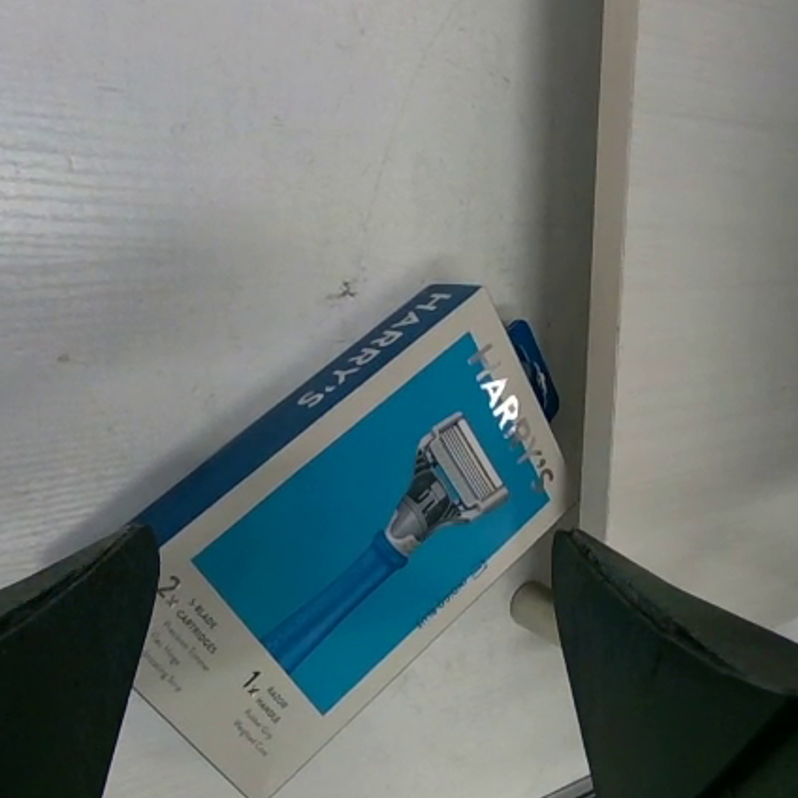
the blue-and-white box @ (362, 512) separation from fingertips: 125 millimetres
